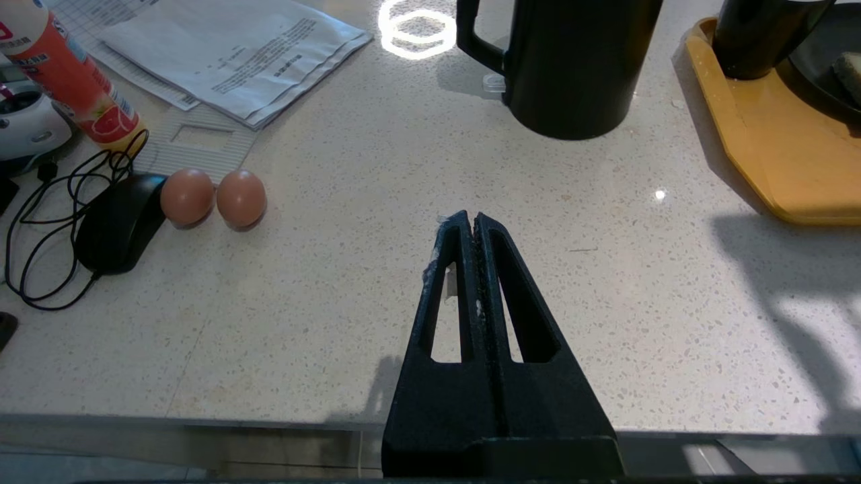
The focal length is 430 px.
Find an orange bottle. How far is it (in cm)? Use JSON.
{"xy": [40, 48], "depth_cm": 37.6}
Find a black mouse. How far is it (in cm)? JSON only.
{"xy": [124, 217], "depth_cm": 41.2}
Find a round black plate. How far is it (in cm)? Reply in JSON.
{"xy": [832, 39], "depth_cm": 47.9}
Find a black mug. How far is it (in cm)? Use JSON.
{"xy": [569, 64], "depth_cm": 39.2}
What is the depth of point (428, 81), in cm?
52.5
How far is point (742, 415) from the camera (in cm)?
30.9
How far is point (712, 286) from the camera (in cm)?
36.3
